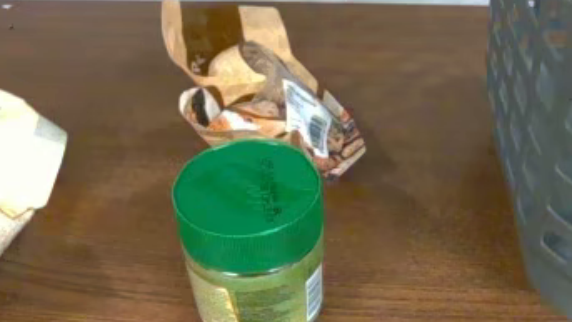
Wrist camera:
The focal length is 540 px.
Q: depth of the spot at pixel (19, 159)
A: 34 centimetres.
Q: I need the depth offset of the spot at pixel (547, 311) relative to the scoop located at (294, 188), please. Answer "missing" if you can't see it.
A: missing
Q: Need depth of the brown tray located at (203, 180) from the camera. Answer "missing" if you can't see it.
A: missing
Q: Estimate the distance between the camera and the jar located at (249, 247). Answer "missing" if you can't see it.
A: 22 centimetres.
Q: Where in the image can you see a wrapper? Answer "missing" if you can't see it.
A: (259, 80)
